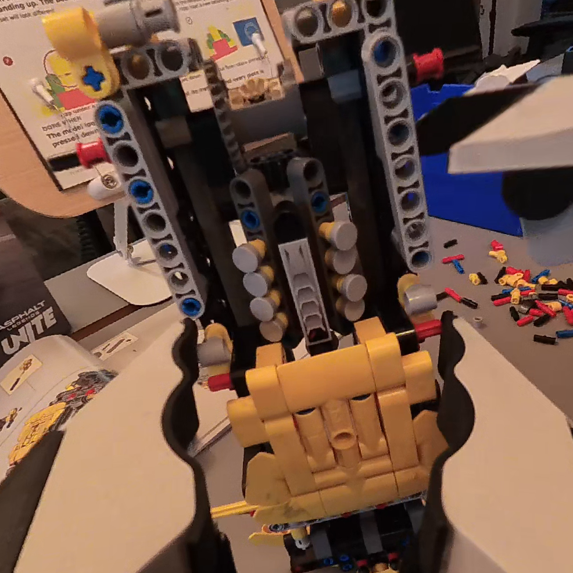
Tell me the distance between the camera and point <505, 43>. Answer in mm.
~4750 millimeters

What's the distance to point <317, 452> from the camera position (mm)?
~123 millimeters

Which is the far one, point <465, 366> or point <339, 476>?
Point <339, 476>

So how far away from us is point <487, 197> in this picture (mm)?
~513 millimeters

please estimate depth for point <457, 558>
Answer in mm.
~62 millimeters

Less than 280 millimeters from the camera: is that where point <86, 115> is?
No

How far do you reckon point <487, 197> is from point <317, 452> (mm)?
~466 millimeters

In three-dimensional space, how far apart are point <86, 115> and point <505, 43> (mm)?
~5312 millimeters

